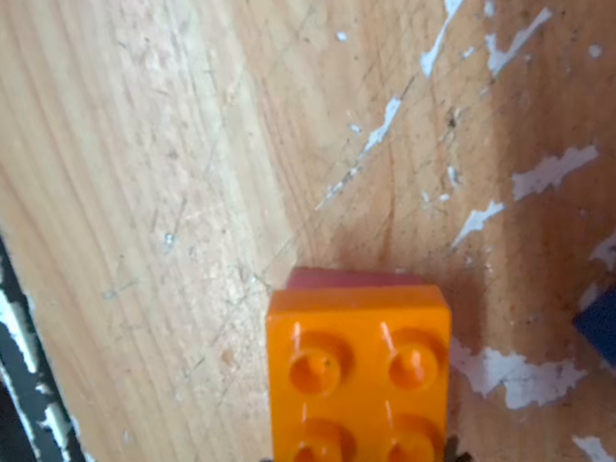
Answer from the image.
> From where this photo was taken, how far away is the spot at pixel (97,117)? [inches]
About 4.3 inches
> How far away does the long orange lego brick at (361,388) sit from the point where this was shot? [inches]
About 3.3 inches
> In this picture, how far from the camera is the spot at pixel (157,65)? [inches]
About 4.1 inches
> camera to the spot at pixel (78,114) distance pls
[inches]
About 4.3 inches
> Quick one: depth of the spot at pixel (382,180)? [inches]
About 4.1 inches
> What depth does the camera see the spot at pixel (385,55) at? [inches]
About 3.9 inches
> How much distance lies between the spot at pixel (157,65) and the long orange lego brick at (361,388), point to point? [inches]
About 2.9 inches
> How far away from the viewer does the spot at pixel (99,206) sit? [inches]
About 4.5 inches
